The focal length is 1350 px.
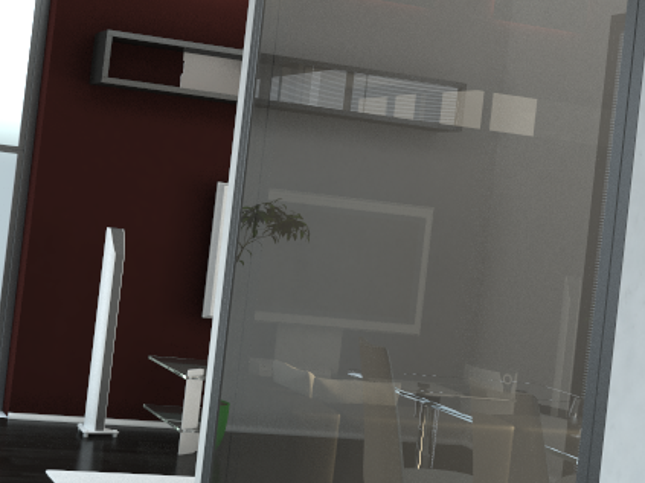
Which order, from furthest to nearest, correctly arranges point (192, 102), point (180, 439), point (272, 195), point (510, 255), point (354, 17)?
point (192, 102) > point (180, 439) > point (272, 195) > point (354, 17) > point (510, 255)

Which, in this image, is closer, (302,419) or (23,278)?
(302,419)

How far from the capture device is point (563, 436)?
217 cm

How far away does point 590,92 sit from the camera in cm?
218

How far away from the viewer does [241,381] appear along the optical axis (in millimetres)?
3483

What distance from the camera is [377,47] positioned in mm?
2919

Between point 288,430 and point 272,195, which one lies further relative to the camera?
point 272,195

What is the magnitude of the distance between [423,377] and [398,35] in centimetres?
72

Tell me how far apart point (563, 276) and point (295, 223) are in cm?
114

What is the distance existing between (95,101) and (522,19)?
5716mm

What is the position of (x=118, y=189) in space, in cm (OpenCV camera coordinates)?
(-121, -30, 793)

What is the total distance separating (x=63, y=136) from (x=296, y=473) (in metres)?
5.02

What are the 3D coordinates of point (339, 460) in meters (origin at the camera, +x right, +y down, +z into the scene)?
(0.03, 0.46, 2.91)

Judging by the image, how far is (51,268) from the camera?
780cm

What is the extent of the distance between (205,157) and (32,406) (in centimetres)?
179

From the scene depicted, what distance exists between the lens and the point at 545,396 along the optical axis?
7.30ft

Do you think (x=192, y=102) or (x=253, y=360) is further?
(x=192, y=102)

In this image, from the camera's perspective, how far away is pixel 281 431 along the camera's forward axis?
321cm

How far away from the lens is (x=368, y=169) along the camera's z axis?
2.91 m

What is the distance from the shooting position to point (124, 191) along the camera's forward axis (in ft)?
26.0

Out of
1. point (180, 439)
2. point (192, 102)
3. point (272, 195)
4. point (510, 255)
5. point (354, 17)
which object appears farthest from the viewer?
point (192, 102)

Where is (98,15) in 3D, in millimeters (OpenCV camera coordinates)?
(-1313, -1324, 7803)

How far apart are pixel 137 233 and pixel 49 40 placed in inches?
49.6
